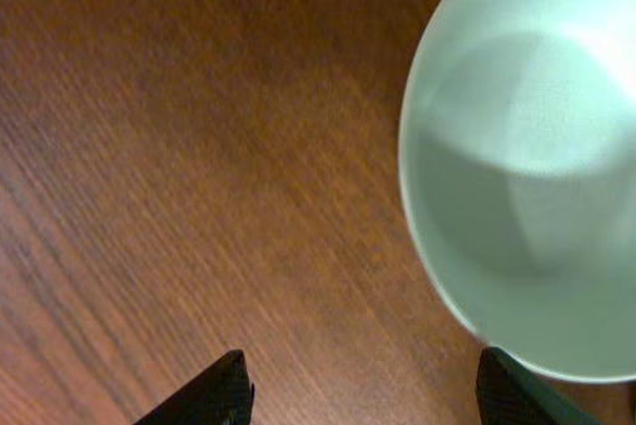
To line up with the cup at 585,132, the gripper must shift right.
Aiming the end effector at the cup at 585,132 requires, in the camera image, a move up.
